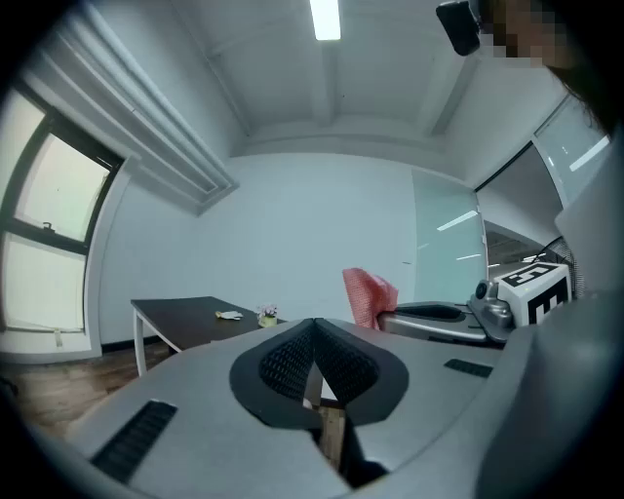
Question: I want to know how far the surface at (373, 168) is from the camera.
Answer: 149.8 centimetres

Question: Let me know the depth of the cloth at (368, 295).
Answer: 13.7 centimetres

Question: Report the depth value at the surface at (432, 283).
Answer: 115.9 centimetres

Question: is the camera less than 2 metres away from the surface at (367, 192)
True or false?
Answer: true

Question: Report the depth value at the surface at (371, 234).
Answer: 133.0 centimetres

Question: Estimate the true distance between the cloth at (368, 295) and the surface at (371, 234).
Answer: 130.4 centimetres

